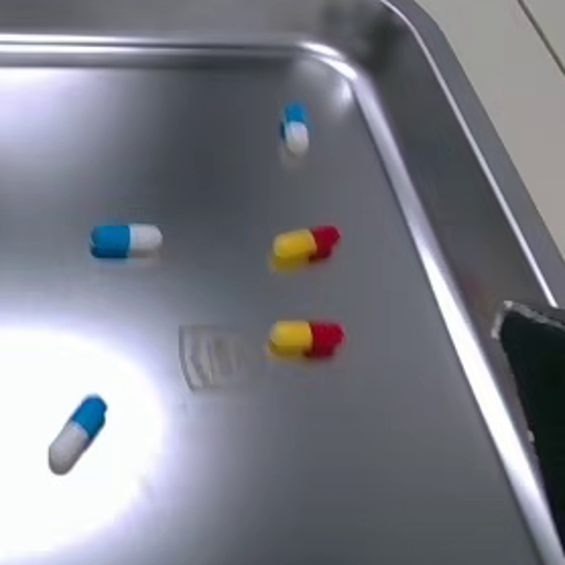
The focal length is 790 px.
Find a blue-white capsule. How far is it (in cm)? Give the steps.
Location: (86, 421)
Edges: (50, 470), (103, 400)
Span in pixels = sqrt((103 - 50)**2 + (470 - 400)**2) = 88 px
Real span ~ 2.1 cm
Distance from the camera = focal length * real span / span in pixels = 790 * 2.1 / 88 = 18.9 cm
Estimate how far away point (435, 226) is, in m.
0.250
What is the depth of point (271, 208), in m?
0.249
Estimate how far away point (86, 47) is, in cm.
27.9
